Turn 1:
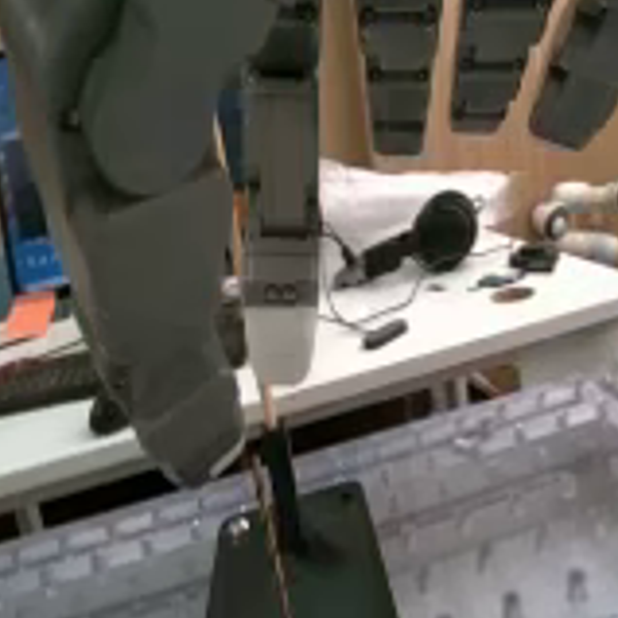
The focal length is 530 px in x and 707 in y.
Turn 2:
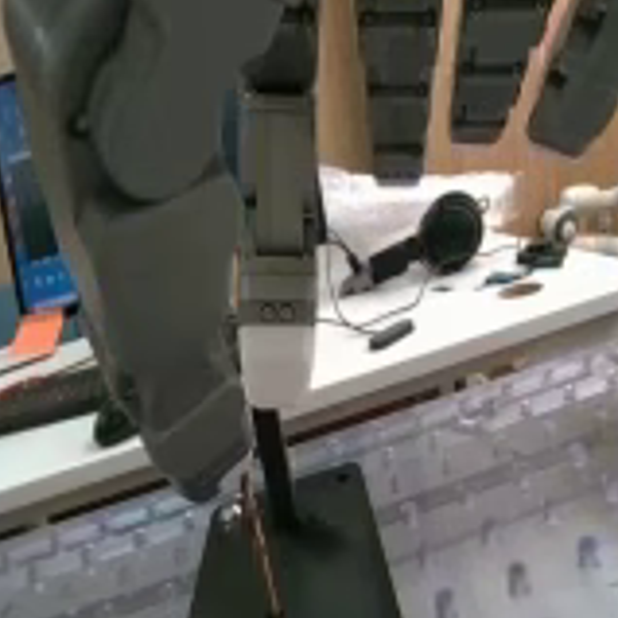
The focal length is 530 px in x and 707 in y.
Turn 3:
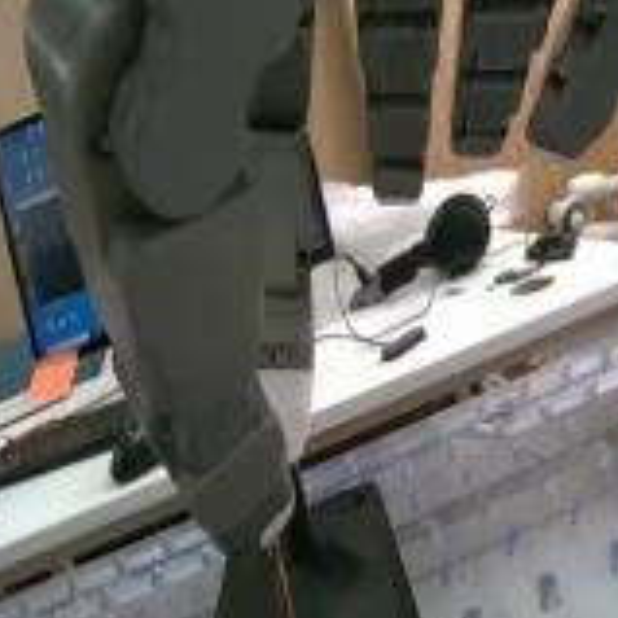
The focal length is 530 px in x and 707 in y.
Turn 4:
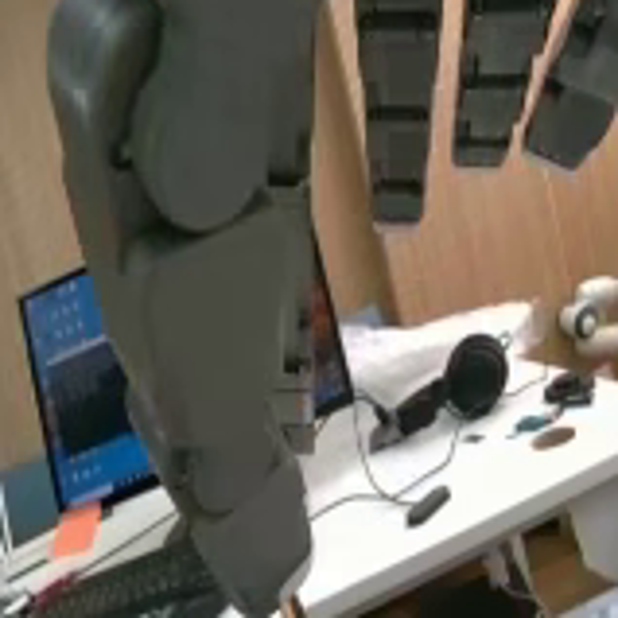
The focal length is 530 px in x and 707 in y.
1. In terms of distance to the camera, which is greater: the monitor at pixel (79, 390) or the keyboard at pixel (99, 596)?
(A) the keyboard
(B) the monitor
(B)
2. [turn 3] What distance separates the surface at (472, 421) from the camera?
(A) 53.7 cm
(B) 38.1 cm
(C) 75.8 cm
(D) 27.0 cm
(D)
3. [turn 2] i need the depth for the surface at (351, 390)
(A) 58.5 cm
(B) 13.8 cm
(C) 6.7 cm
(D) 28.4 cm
(A)
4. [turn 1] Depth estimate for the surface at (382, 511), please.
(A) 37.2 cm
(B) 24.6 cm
(B)
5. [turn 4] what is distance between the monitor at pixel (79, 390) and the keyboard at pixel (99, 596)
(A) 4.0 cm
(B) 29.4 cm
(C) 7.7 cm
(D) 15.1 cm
(B)
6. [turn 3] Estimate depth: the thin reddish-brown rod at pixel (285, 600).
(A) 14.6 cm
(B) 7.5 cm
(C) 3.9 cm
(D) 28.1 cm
(A)
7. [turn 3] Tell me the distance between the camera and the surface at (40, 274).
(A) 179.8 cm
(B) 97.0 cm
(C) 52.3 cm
(B)
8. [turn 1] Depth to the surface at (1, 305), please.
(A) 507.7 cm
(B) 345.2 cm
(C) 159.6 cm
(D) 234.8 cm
(D)
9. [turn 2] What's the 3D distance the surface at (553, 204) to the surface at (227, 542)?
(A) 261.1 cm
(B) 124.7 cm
(A)
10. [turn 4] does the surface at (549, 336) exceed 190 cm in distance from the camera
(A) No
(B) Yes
(B)
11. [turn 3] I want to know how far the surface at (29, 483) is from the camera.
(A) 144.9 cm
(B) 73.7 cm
(B)
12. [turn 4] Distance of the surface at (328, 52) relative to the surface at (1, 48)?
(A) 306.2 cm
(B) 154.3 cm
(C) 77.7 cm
(B)
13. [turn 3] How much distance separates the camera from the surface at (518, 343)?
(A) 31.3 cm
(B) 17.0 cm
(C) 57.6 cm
(C)
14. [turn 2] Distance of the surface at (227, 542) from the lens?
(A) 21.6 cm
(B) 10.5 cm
(A)
